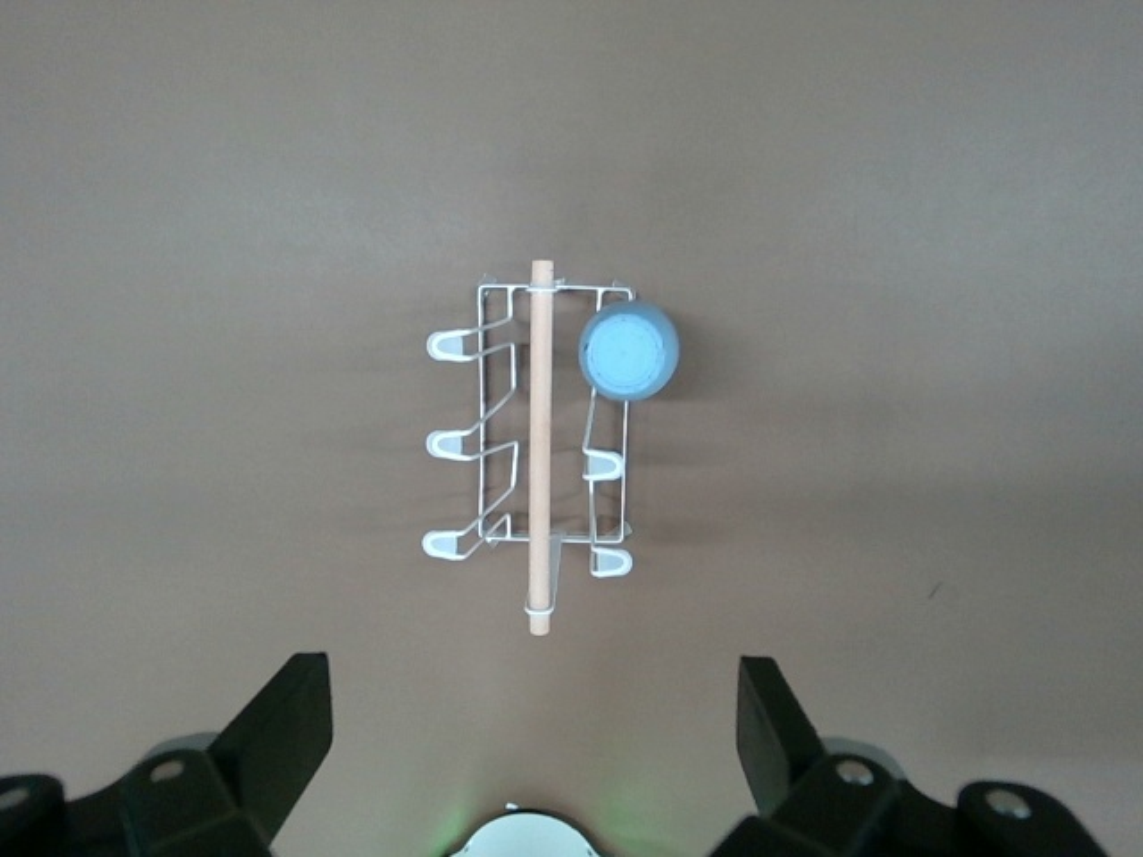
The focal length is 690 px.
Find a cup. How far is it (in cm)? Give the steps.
Location: (629, 350)
Endpoints: (629, 300), (629, 402)
Size in the image = 402 - 300 = 102 px
Physical size: about 6.7 cm
Depth = focal length * physical size / size in the image = 690 * 6.7 / 102 = 45.3 cm
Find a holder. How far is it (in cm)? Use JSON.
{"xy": [536, 440], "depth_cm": 45.2}
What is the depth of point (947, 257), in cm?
59.1
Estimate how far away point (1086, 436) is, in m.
0.616
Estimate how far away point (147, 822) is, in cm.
9.6
